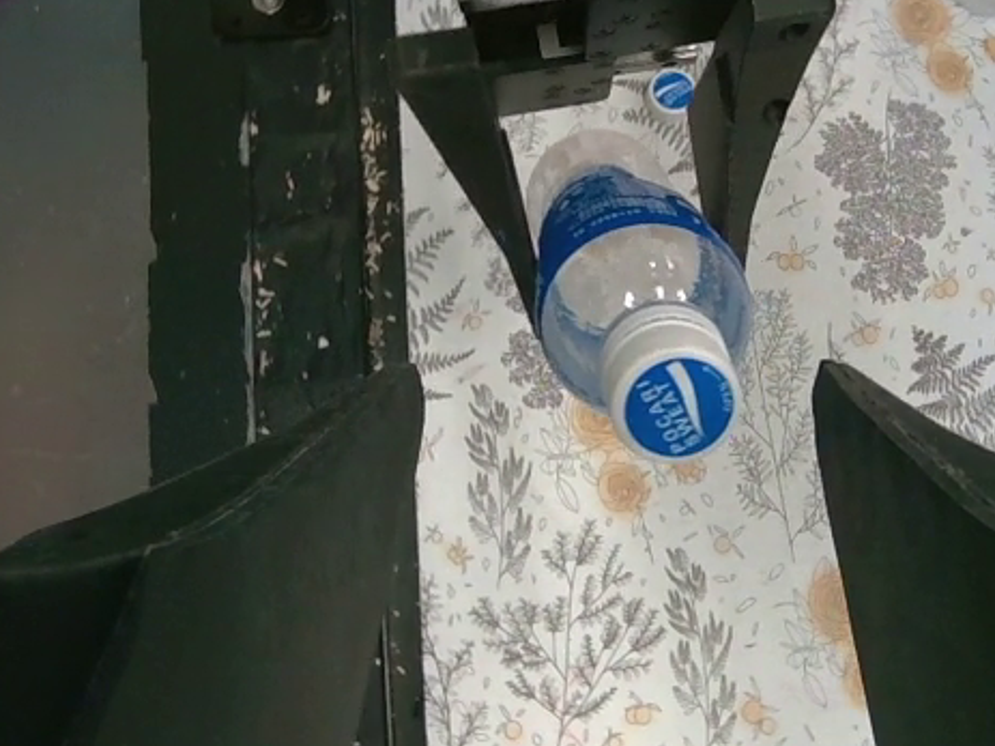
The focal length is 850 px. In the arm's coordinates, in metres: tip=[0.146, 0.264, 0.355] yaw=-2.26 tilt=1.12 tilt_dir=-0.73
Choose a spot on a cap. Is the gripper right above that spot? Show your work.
Cap: at (671, 381)
Spot straight below the gripper: (605, 400)
Offset right in the picture ≈ 0.014 m
Offset up in the picture ≈ 0.004 m
Picture right, in the arm's axes = (cos(yaw), sin(yaw)) = (cos(-2.26), sin(-2.26)) = (-0.636, -0.772)
Picture up, in the arm's axes = (-sin(yaw), cos(yaw)) = (0.772, -0.636)
Move = offset right × picture right + offset up × picture up = 0.014 × (-0.636, -0.772) + 0.004 × (0.772, -0.636) = (-0.006, -0.013) m
Goal = tip + move = (0.146, 0.264) + (-0.006, -0.013) = (0.140, 0.251) m
Distance to move = √((-0.006)² + (-0.013)²) = 0.014 m
Lined up (within 0.02 m)? 0.014 < 0.02, so yes
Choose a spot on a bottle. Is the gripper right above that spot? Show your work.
Bottle: at (641, 310)
Spot straight below the gripper: (605, 400)
Offset right in the picture ≈ 0.009 m
Offset up in the picture ≈ 0.023 m
Picture right, in the arm's axes = (cos(yaw), sin(yaw)) = (cos(-2.26), sin(-2.26)) = (-0.636, -0.772)
Picture up, in the arm's axes = (-sin(yaw), cos(yaw)) = (0.772, -0.636)
Move = offset right × picture right + offset up × picture up = 0.009 × (-0.636, -0.772) + 0.023 × (0.772, -0.636) = (0.012, -0.022) m
Goal = tip + move = (0.146, 0.264) + (0.012, -0.022) = (0.158, 0.242) m
Distance to move = √(0.012² + (-0.022)²) = 0.025 m
Lined up (within 0.02 m)? 0.025 ≥ 0.02, so no
